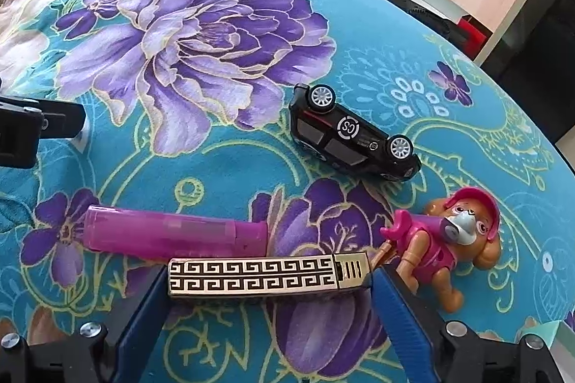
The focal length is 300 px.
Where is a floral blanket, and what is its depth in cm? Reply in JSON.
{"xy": [183, 40], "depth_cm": 18.7}
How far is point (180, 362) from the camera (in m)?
0.103
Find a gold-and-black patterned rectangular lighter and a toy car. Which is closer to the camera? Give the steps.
Gold-and-black patterned rectangular lighter: pixel (314, 273), depth ~ 11.3 cm
Toy car: pixel (325, 126), depth ~ 13.6 cm
Comparison: 11.3 < 13.6
Closer to the camera: gold-and-black patterned rectangular lighter
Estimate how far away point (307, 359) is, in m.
0.111
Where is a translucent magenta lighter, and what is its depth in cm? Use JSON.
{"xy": [150, 235], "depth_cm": 11.6}
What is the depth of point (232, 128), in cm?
15.7
